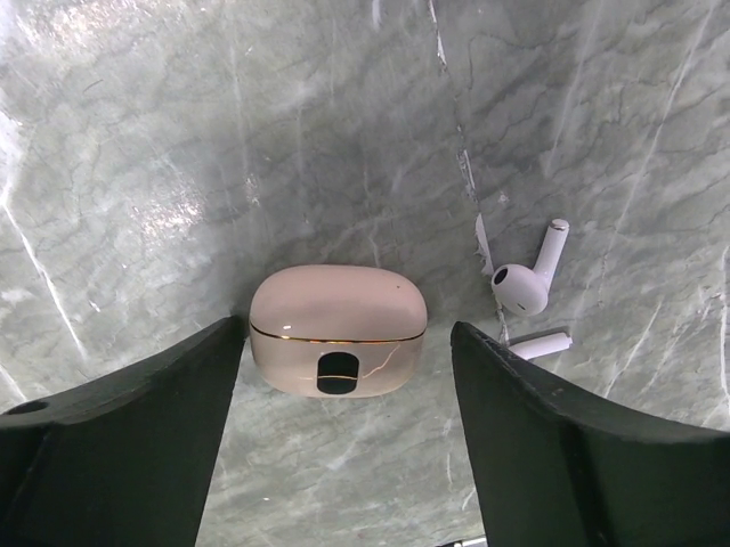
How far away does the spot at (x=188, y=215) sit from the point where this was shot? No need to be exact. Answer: 13 cm.
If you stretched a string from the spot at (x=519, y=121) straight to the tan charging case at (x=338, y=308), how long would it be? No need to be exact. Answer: 7 cm.
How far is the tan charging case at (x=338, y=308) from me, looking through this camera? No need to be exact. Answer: 13 cm.
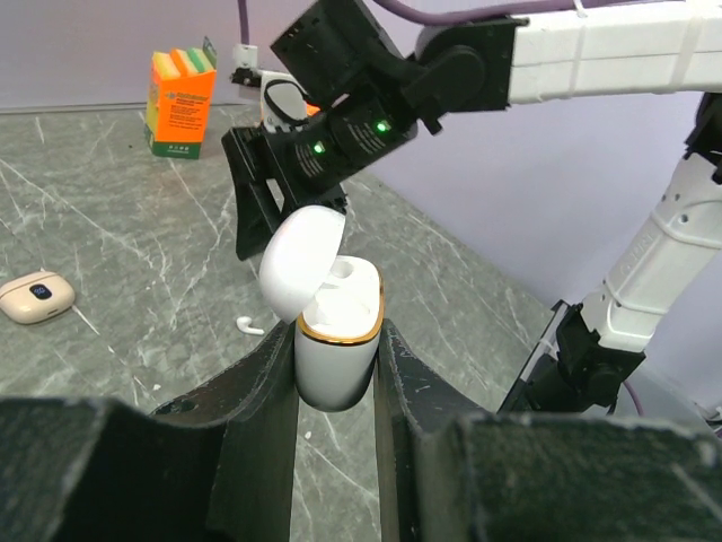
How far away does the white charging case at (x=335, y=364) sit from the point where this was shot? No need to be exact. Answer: 11 cm.
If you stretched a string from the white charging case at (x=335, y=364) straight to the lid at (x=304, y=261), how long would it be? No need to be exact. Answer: 3 cm.
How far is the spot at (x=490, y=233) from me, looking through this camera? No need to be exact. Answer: 83 cm.
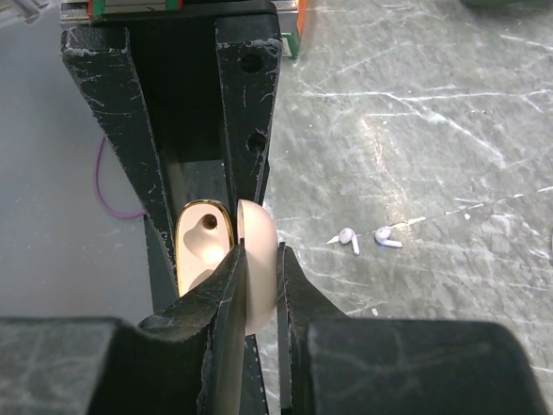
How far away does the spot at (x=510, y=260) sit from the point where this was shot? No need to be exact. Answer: 38 cm.
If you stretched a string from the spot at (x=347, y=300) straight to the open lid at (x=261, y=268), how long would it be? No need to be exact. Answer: 29 cm.
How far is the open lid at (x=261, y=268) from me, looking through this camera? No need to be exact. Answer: 14 cm.
